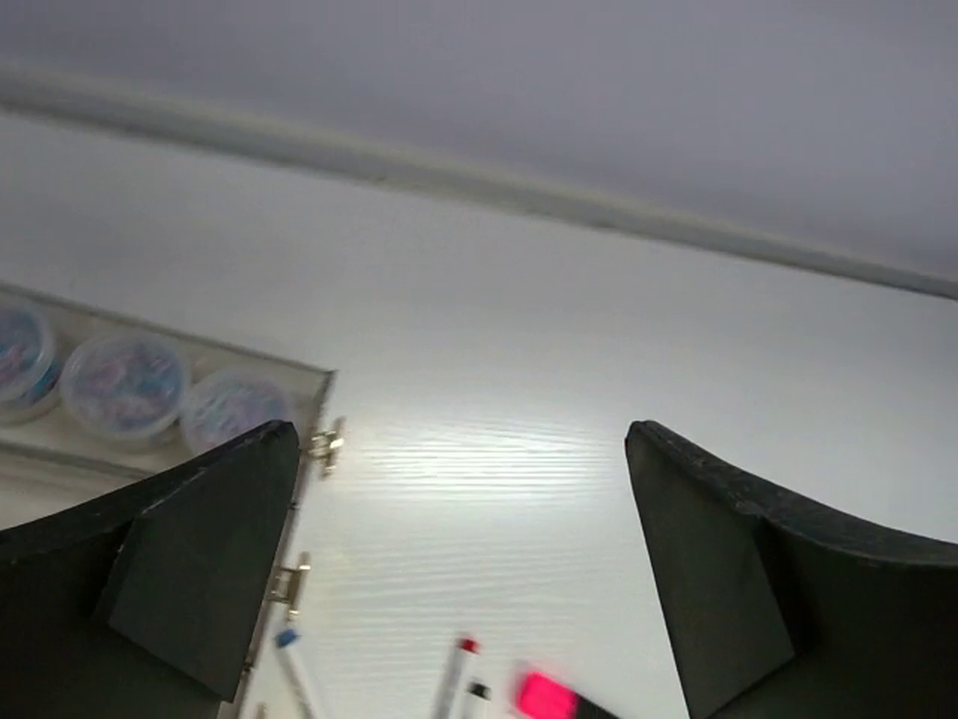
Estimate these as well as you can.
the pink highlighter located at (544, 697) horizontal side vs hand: right
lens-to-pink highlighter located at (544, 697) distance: 38.5 cm
